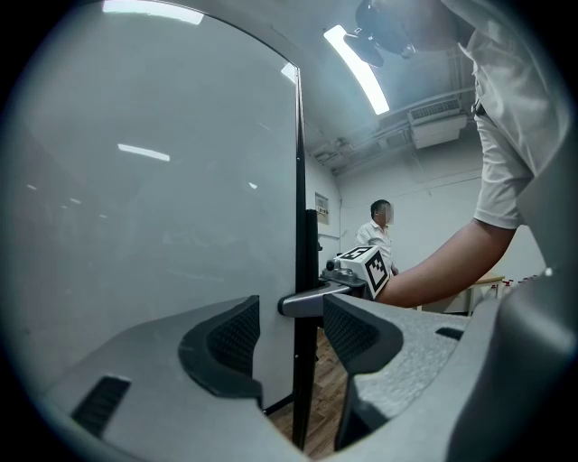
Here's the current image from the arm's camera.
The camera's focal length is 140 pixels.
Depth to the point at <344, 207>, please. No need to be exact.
10 ft
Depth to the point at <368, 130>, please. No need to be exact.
6 ft
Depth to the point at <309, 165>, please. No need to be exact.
8 ft
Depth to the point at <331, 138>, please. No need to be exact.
7 ft
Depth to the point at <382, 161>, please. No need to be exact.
8 ft
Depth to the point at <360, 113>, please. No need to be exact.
6 ft
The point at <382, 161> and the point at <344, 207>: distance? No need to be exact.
4 ft
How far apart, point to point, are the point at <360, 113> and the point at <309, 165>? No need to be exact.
4 ft
